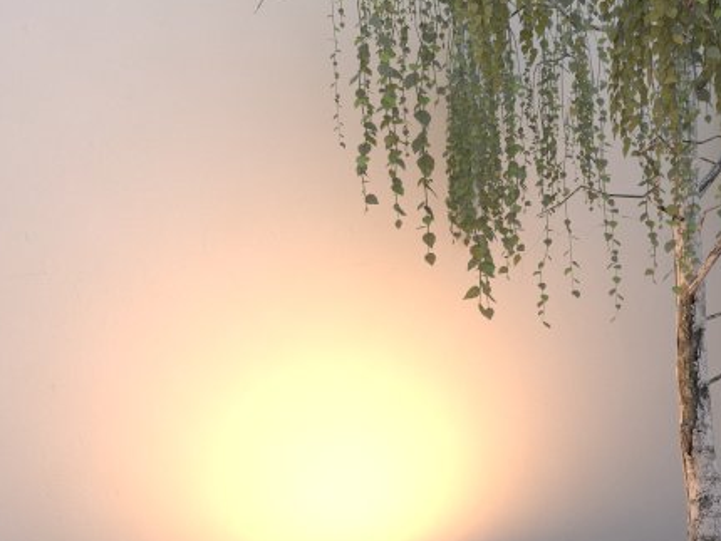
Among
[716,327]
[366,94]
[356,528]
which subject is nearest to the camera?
[366,94]

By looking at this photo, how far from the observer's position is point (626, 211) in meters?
4.24

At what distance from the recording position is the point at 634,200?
425cm

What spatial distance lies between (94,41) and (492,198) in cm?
107

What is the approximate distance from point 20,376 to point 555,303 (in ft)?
4.63

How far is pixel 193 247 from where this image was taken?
12.9 ft

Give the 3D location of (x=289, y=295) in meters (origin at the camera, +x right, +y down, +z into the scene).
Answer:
(-0.18, 0.07, 3.98)

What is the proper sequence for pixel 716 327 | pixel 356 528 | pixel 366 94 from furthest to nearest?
pixel 716 327
pixel 356 528
pixel 366 94

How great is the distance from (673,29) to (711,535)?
1508mm

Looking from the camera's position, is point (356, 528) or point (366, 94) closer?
point (366, 94)

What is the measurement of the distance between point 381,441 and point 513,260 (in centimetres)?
64

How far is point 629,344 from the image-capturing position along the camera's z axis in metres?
4.21

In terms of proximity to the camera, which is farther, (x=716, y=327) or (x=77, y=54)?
(x=716, y=327)

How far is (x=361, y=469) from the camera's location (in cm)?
399

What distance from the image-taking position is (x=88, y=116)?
3885mm

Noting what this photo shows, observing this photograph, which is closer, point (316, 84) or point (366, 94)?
point (366, 94)

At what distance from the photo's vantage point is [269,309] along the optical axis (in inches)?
156

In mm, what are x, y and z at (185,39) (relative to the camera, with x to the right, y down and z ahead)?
(-432, -582, 3954)

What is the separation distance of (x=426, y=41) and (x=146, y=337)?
1031 mm

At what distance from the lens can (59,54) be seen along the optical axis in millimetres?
3880

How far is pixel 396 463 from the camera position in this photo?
402 centimetres

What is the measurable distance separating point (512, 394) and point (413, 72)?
989mm

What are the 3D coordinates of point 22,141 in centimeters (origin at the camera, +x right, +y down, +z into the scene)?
(-79, -30, 385)
